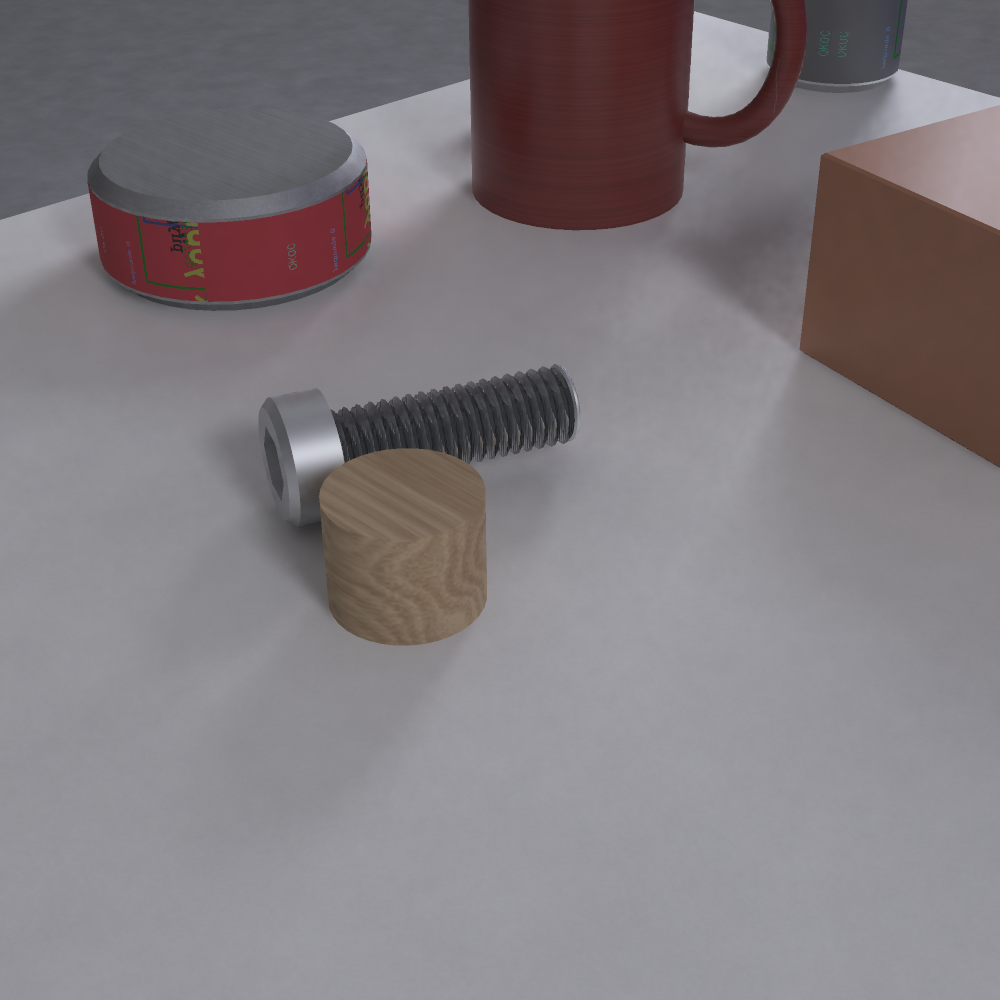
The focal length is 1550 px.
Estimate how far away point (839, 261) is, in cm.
41.1
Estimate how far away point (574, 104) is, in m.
0.485
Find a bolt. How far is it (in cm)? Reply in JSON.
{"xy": [410, 424], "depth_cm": 36.2}
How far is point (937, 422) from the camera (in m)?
0.398
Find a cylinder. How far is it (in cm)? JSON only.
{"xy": [404, 545], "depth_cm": 31.5}
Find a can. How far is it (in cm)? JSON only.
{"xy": [231, 208], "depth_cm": 44.2}
